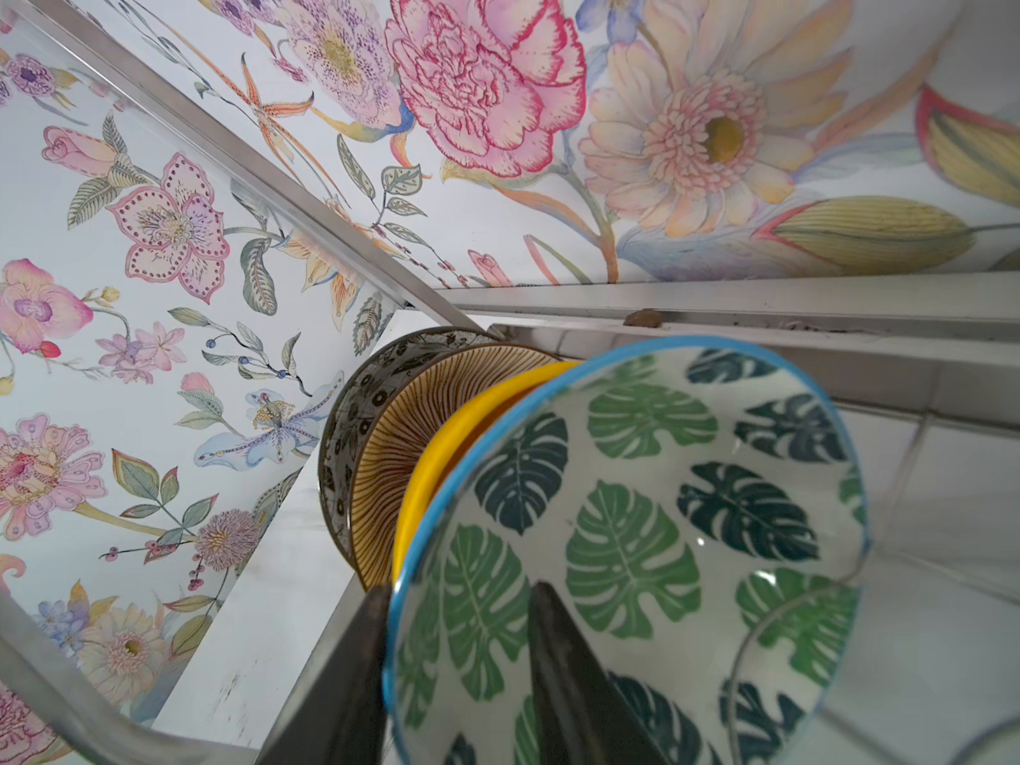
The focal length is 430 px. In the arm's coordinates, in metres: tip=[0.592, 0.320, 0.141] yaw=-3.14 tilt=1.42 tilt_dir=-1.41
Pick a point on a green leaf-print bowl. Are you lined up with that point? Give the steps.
Green leaf-print bowl: pixel (740, 503)
Going straight down, the gripper lands at: (459, 611)
Gap right in the image ~ 0.051 m
Gap up in the image ~ 0.032 m
Image right, in the arm's axes = (cos(yaw), sin(yaw)) = (cos(-3.14), sin(-3.14)) = (-1.000, -0.002)
Image up, in the arm's axes = (-sin(yaw), cos(yaw)) = (0.002, -1.000)
Move = gap right * image right + gap up * image up = 0.051 * (-1.000, -0.002) + 0.032 * (0.002, -1.000) = (-0.051, -0.032) m
Target = tip + move = (0.592, 0.320) + (-0.051, -0.032) = (0.541, 0.288) m
Length of the move = sqrt((-0.051)**2 + (-0.032)**2) = 0.060 m
Lined up (within 0.02 m)? 0.060 >= 0.02, so no
